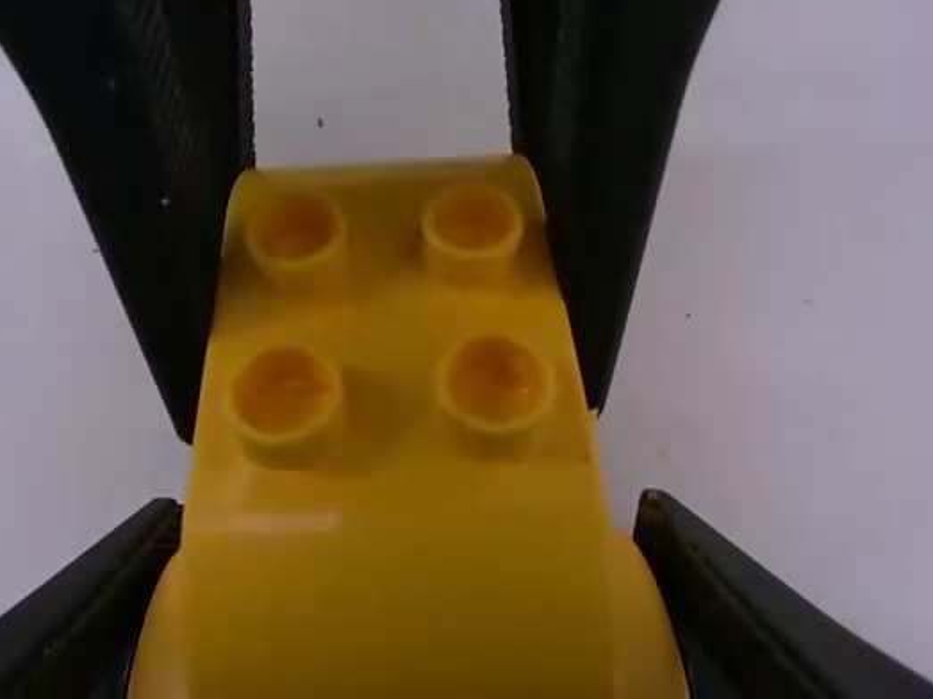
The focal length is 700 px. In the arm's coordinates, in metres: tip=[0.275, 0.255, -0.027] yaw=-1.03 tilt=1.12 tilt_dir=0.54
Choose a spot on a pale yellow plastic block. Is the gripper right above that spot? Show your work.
Pale yellow plastic block: at (396, 534)
Going straight down, the gripper lands at: (406, 535)
Error right in the picture ~ 0.000 m
Error up in the picture ~ -0.013 m
Picture right, in the arm's axes = (cos(yaw), sin(yaw)) = (cos(-1.03), sin(-1.03)) = (0.515, -0.857)
Picture up, in the arm's axes = (-sin(yaw), cos(yaw)) = (0.857, 0.515)
Move = error right * picture right + error up * picture up = 0.000 * (0.515, -0.857) + (-0.013) * (0.857, 0.515) = (-0.011, -0.007) m
Goal = tip + move = (0.275, 0.255) + (-0.011, -0.007) = (0.264, 0.248) m
Distance to move = sqrt((-0.011)**2 + (-0.007)**2) = 0.013 m
Lined up (within 0.02 m)? 0.013 < 0.02, so yes
